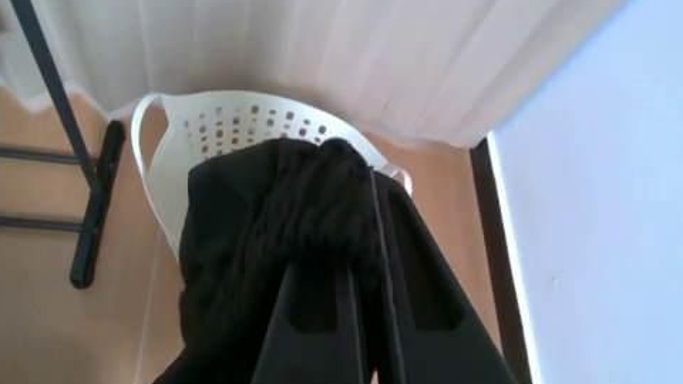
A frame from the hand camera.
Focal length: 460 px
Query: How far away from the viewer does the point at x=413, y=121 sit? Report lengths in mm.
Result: Its depth is about 1264 millimetres.
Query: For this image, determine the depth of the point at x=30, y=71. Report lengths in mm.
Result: Roughly 1005 millimetres.
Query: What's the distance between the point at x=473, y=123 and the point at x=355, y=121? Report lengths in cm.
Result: 31.8 centimetres
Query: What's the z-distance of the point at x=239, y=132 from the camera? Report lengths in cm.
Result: Depth: 94.8 centimetres.
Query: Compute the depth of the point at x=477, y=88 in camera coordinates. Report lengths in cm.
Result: Roughly 114.1 centimetres.
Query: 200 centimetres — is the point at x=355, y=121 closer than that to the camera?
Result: Yes
